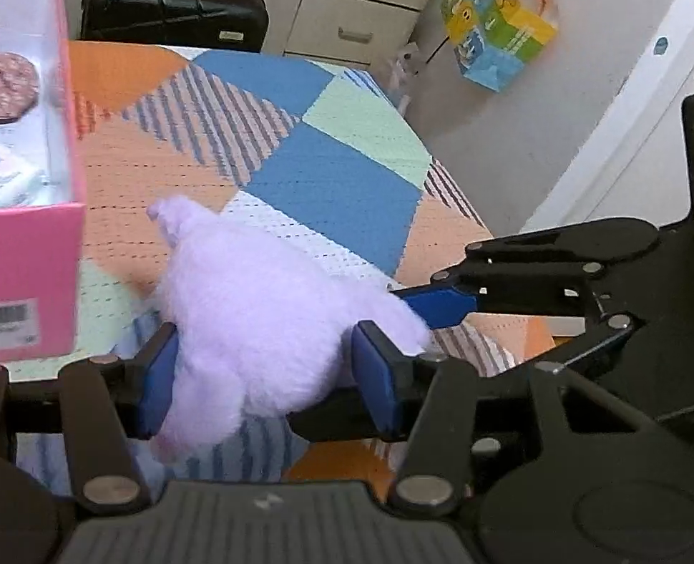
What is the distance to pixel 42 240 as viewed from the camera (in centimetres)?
16.7

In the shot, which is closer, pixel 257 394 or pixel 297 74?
pixel 257 394

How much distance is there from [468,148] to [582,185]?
11.71 inches

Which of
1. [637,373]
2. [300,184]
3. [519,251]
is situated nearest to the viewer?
[637,373]

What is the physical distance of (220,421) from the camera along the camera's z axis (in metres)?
0.141

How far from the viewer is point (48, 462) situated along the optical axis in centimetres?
19.8

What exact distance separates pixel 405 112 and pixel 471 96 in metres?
0.222

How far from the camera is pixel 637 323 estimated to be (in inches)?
5.94

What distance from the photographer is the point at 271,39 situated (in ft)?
3.851

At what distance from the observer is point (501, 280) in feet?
0.692

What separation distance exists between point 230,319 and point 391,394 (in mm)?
55

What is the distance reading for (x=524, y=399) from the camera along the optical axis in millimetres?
95

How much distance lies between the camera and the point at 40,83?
1.047 feet

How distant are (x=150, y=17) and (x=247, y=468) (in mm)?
842

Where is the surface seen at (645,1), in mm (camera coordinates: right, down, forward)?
(525, -438, 704)

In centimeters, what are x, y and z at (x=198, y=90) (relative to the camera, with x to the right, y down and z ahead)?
(-12.3, -16.1, 41.6)

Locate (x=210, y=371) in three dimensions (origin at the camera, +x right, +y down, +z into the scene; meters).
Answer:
(-0.036, 0.025, 0.141)

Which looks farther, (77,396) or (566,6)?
(566,6)

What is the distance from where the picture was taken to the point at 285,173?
389mm

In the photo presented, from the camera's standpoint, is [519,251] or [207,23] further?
[207,23]

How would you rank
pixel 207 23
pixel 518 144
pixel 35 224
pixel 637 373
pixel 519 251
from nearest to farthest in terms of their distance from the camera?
pixel 637 373, pixel 35 224, pixel 519 251, pixel 207 23, pixel 518 144

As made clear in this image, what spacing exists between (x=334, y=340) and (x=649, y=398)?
0.286 feet

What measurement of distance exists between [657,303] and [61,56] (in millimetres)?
267
